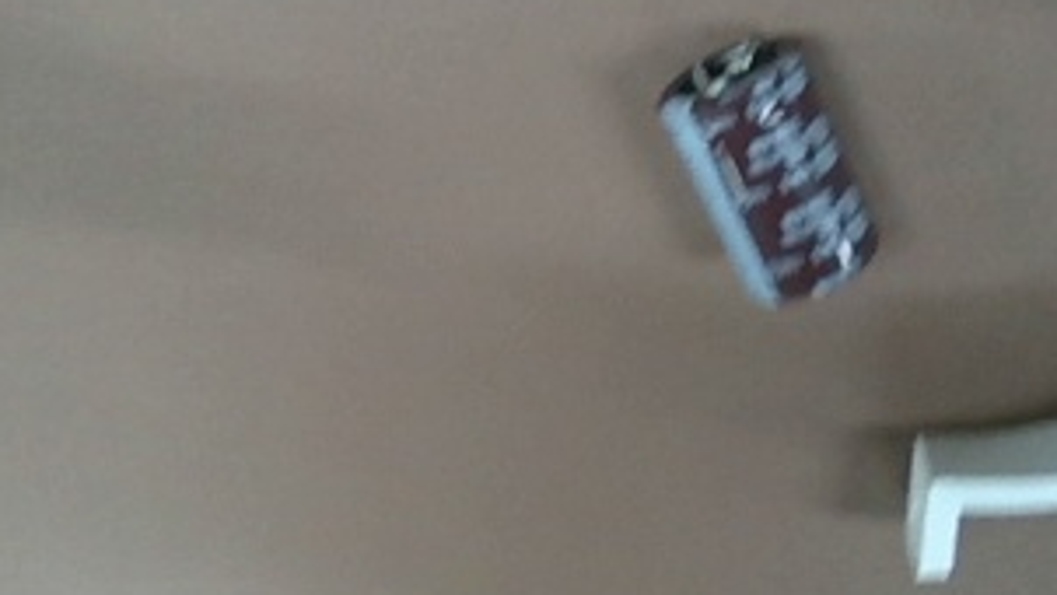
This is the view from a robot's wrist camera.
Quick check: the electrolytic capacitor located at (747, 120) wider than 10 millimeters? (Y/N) Y.
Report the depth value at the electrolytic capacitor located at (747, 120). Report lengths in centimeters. 25.7 centimeters or so.
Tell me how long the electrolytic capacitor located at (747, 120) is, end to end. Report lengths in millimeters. Roughly 52 millimeters.
